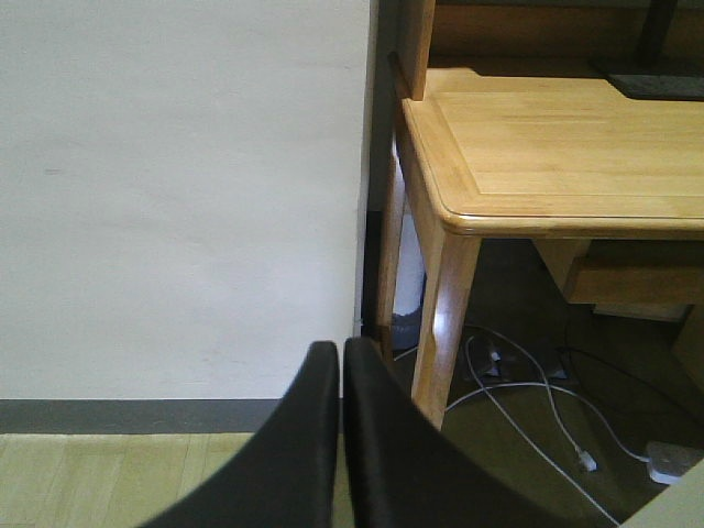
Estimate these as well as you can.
depth of the wall @ (x=176, y=197)
Round it.
=> 77 cm.
Estimate how far pixel (x=472, y=417) lies from pixel (x=220, y=386) in the physical scene. Round it.
=> Estimated: 57 cm.
